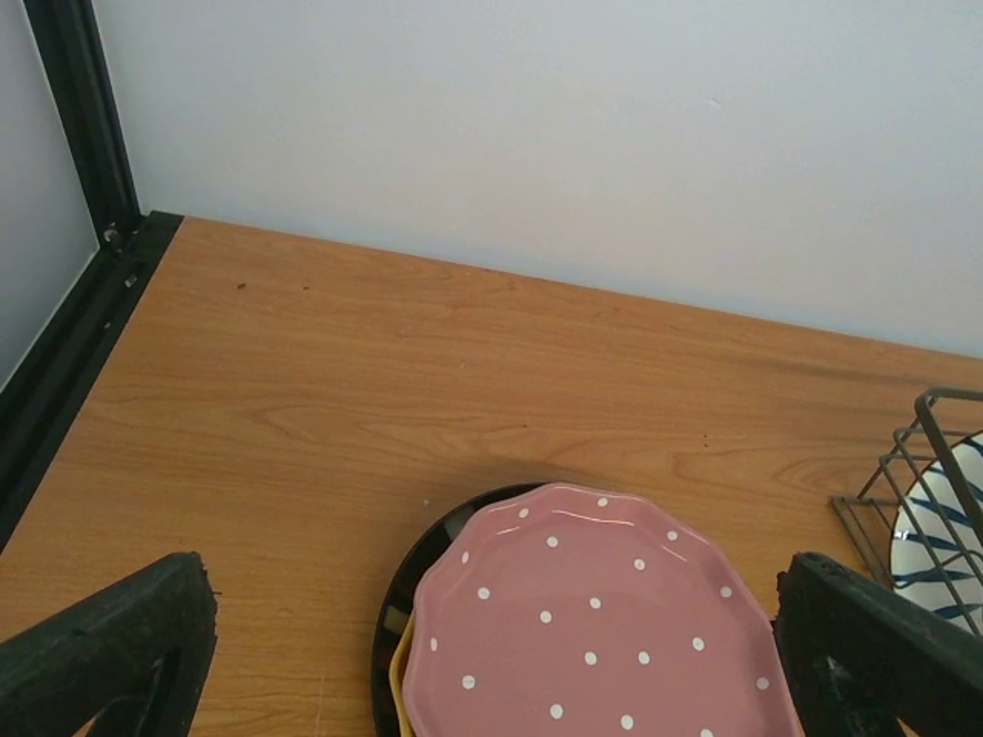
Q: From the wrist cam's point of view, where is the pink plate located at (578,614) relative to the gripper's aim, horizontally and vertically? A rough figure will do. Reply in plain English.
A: Move 5 cm right and 18 cm down to align with the pink plate located at (578,614).
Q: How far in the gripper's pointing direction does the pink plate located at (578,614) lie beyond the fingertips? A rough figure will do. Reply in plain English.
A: Approx. 16 cm.
